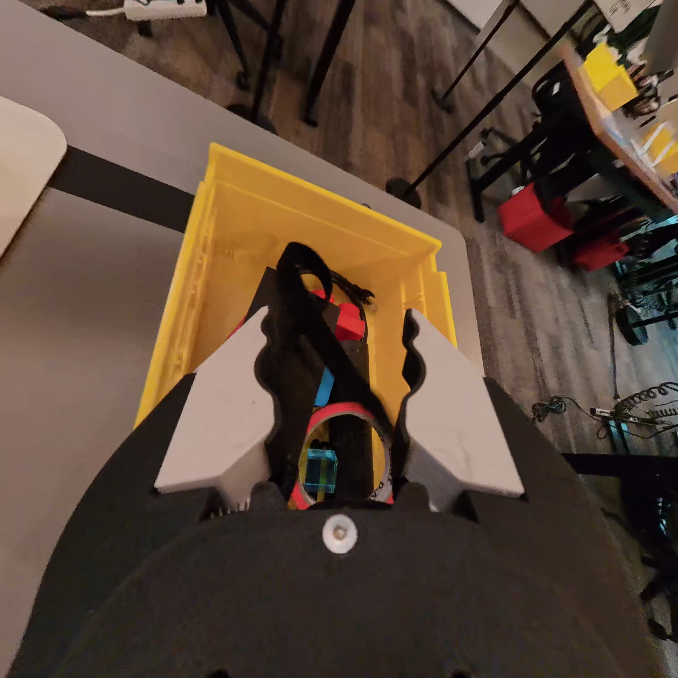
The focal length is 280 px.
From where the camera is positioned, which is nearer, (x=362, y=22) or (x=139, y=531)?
(x=139, y=531)

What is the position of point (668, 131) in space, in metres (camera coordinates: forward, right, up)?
(1.556, 1.803, 1.133)

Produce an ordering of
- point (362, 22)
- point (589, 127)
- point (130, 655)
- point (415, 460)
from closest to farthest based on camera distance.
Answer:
point (130, 655) → point (415, 460) → point (589, 127) → point (362, 22)

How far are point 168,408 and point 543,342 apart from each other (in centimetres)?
231.6

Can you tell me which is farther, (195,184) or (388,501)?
(195,184)

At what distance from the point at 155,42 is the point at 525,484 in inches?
72.71

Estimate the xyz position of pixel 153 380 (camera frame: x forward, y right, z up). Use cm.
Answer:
(13.6, -8.8, -2.0)

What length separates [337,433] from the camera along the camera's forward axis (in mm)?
247

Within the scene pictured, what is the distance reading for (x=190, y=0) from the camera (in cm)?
95.9

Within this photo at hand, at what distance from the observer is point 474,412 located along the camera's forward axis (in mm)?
78

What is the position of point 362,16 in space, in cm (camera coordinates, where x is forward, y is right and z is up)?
(212.5, 17.3, 240.9)

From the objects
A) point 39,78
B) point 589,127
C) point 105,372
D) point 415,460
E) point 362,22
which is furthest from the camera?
point 362,22

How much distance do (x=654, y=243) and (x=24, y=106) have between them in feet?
13.277

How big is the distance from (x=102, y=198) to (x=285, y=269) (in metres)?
0.175

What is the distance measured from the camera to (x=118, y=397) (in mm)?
208

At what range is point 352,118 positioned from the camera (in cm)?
167.3

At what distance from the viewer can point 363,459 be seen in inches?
9.81

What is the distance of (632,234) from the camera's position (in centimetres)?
261.5

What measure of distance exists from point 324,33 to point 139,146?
2.321 meters

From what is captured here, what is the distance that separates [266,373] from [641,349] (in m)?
3.918

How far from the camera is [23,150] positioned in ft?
0.735

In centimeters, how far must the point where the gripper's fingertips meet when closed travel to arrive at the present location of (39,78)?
35.4

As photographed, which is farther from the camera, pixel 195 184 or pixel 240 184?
pixel 195 184

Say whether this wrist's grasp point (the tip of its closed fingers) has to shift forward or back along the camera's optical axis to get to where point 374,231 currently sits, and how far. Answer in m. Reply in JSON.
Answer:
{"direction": "forward", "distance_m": 0.108}

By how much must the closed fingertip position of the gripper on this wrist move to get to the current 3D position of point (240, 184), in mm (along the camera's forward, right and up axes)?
(64, -75, 102)

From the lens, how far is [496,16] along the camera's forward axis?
375.4 cm

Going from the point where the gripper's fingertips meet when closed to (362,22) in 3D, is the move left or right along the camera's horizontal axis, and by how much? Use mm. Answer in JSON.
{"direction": "right", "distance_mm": 172}
